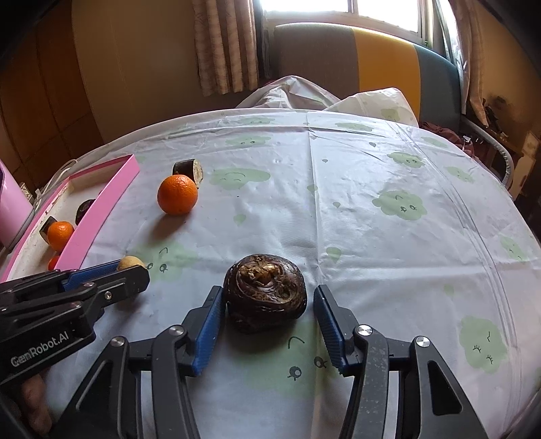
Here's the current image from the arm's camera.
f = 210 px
**Question:** How far does the camera sit from the dark brown knobbly fruit @ <265, 290>?
**Answer:** 102 mm.

**Question:** If I drew a straight line from the point at <205, 88> to the dark brown knobbly fruit @ <265, 290>, how long would it be?
**Answer:** 1142 mm.

**Question:** Along the camera's optical axis, how much farther is the point at <220, 290> than the point at <203, 337>?
**Answer:** 36 mm.

**Question:** Compute the depth of the point at <390, 274> in camera coordinates.
**Answer:** 128 mm.

**Question:** is the point at <205, 88> more distant from the lens than the point at <324, 216>
**Answer:** Yes.

